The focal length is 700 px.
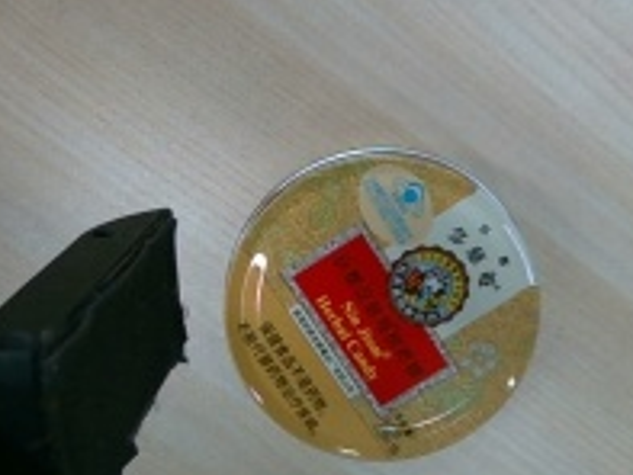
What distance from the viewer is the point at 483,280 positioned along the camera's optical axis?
0.495 ft

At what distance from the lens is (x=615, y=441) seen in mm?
181

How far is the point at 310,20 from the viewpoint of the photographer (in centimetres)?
16.5

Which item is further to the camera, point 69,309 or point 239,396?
point 239,396

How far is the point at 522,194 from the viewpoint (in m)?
0.171

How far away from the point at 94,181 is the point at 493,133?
9.8 centimetres

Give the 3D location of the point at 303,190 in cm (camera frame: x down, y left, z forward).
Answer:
(-1.0, 0.2, 14.9)

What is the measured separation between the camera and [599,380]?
0.179m

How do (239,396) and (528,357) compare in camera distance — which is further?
(239,396)

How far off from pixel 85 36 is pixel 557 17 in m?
0.113

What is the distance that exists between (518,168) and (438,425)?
0.065 metres

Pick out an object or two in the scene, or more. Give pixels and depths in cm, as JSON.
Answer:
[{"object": "small round gold tin", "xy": [383, 303], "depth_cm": 15.2}]

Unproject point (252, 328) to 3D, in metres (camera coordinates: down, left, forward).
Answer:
(0.020, 0.013, 0.154)

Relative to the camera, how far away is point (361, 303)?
0.152m

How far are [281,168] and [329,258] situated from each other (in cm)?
3.2

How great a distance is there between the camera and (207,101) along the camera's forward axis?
17.0cm

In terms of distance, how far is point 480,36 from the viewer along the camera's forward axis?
0.539ft

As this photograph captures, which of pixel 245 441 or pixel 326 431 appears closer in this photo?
pixel 326 431
